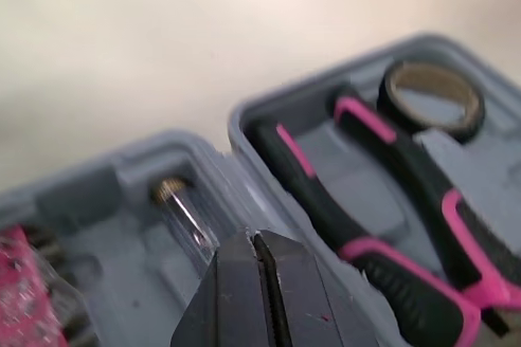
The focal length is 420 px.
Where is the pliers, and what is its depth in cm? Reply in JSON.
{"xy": [479, 323], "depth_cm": 11.6}
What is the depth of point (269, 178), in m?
0.143
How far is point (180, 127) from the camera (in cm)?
17.6
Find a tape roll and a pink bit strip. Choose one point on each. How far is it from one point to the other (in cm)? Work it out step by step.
Tape roll: at (430, 78), depth ≈ 18.1 cm
Pink bit strip: at (22, 320), depth ≈ 11.5 cm
Difference in the image plane ≈ 17.4 cm
Depth difference = 18.1 - 11.5 = 6.6 cm
Straight-line distance = sqrt(difference in the image plane^2 + depth difference^2) = sqrt(17.4^2 + 6.6^2) = 18.6 cm
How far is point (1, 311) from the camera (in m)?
0.116
